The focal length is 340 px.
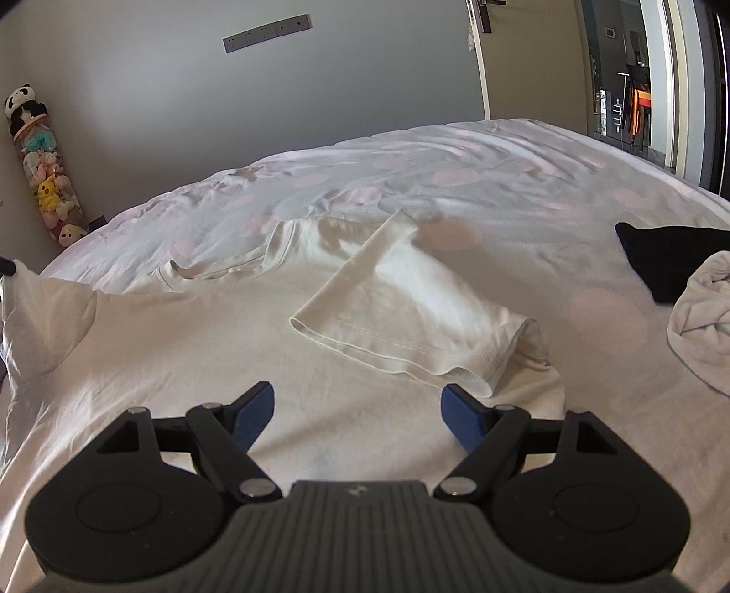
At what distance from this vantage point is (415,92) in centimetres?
140.7

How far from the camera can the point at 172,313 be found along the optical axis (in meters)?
0.34

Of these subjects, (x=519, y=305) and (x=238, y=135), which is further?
(x=238, y=135)

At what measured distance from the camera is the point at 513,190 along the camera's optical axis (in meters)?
0.41

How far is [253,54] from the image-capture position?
1266mm

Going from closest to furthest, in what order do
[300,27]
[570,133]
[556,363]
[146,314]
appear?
[556,363] → [146,314] → [570,133] → [300,27]

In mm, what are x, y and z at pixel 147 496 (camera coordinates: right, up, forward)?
(-38, -34, 46)

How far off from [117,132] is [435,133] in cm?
170.8

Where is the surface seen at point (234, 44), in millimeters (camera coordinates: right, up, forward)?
(-603, 1287, 1220)

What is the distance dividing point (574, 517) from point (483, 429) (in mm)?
49

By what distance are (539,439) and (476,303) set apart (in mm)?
153

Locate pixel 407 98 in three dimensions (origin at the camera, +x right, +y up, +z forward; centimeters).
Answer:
(23.7, 101.3, 142.6)

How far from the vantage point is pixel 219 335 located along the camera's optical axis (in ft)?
0.96

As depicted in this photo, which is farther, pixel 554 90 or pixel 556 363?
pixel 554 90

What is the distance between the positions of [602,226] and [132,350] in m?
0.53

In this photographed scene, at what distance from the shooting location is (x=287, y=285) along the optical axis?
1.092 ft

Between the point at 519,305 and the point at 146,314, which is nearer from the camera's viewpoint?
the point at 519,305

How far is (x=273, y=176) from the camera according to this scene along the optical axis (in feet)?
2.34

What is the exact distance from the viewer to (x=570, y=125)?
1449 mm

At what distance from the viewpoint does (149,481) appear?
5.1cm

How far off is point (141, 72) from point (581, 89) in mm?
2398

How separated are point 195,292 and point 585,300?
39.5 cm

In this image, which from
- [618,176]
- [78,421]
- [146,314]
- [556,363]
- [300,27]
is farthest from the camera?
[300,27]
